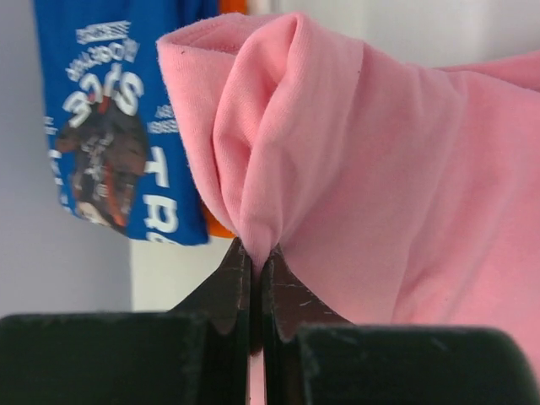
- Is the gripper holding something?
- Yes, the gripper is holding something between its fingers.
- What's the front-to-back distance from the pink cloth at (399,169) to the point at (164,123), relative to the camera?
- Around 7.0 centimeters
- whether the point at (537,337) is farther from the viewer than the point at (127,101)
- No
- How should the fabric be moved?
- Keep a firm pinch on it and lift slowly so it doesn't snag or slip.
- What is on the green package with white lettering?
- The package with white lettering is blue, not green, and it has a dark picture on it.
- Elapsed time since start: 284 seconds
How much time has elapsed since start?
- 284 seconds have elapsed since the start.
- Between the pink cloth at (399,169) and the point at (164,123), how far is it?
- Around 15.1 centimeters
